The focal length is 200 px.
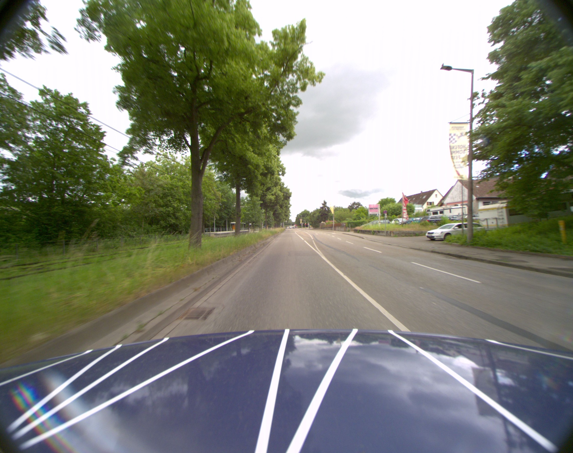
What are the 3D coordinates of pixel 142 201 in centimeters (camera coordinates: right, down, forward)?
(-1775, -328, 2459)

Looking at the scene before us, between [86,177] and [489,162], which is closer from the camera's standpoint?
[489,162]

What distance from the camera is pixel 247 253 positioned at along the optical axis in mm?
11518

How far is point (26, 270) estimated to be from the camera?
31.4 feet

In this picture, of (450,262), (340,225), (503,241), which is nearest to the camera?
(450,262)

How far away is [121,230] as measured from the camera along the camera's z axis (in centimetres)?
2200

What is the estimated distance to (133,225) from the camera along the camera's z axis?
948 inches

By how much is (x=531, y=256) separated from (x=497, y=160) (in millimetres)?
6226

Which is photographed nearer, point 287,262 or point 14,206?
point 287,262

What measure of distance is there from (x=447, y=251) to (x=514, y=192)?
5.60 metres

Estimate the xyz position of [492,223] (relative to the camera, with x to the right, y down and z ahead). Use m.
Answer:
(18.09, -0.44, 17.77)

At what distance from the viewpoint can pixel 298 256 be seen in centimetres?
1118

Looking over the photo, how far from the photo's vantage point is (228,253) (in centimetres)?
905

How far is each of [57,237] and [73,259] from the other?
15.4ft

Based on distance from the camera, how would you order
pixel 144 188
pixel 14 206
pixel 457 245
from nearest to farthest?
pixel 457 245, pixel 14 206, pixel 144 188

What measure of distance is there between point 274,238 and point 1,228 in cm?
2168

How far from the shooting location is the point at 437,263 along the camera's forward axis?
862cm

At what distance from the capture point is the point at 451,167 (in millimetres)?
13465

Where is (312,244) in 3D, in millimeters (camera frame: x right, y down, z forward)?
(2124, 1391, 17501)

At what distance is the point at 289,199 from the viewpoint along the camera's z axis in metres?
34.9

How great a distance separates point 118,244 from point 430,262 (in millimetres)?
25352

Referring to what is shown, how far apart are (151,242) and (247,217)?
1198 centimetres

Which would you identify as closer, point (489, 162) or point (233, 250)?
point (233, 250)
